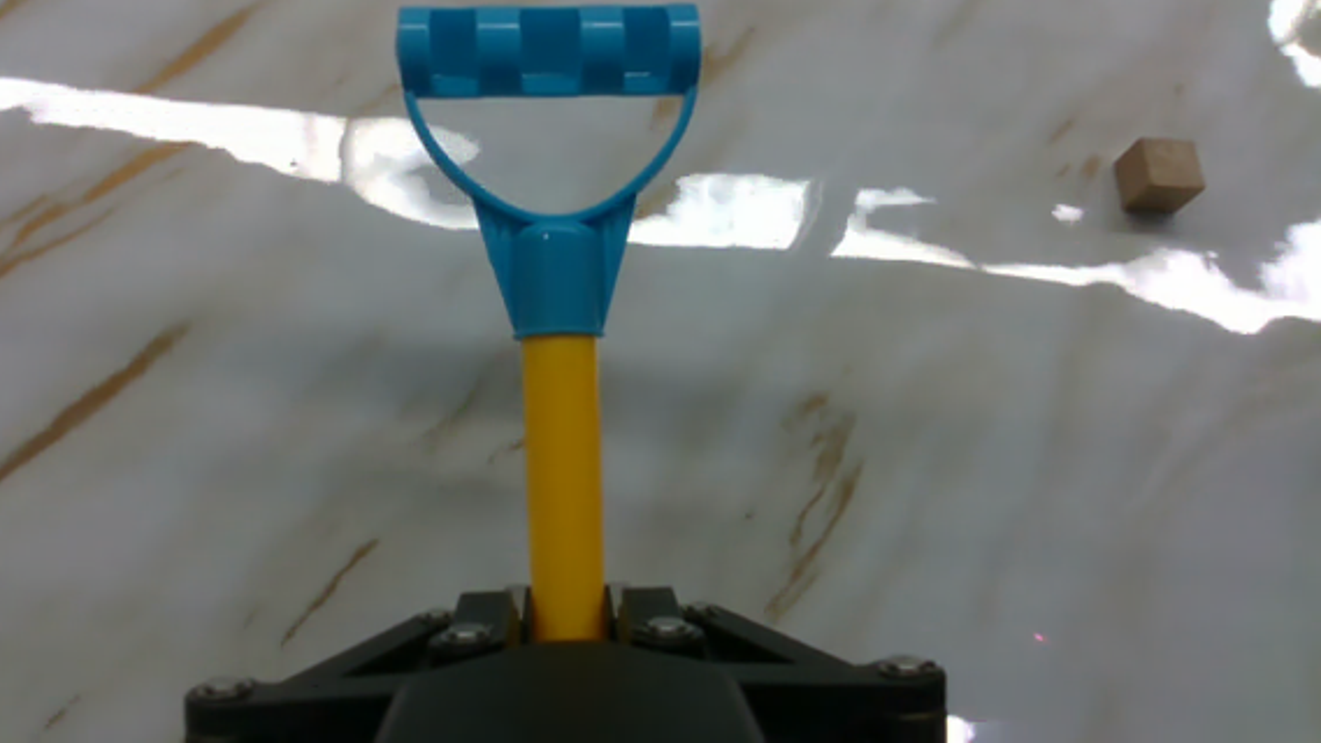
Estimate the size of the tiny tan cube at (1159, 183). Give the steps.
True size ≈ 2.5 cm
Opposite edges: (1159, 140), (1159, 212)
Size in the image = 212 - 140 = 72 px
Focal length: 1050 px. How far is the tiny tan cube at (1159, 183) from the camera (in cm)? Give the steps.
Depth = focal length · true size / size in the image = 1050 · 2.5 / 72 = 36.5 cm
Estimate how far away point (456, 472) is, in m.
0.32
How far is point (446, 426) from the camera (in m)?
0.32
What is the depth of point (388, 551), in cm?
30.8
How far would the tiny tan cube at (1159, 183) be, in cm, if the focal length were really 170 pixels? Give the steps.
Depth = focal length · true size / size in the image = 170 · 2.5 / 72 = 5.9 cm
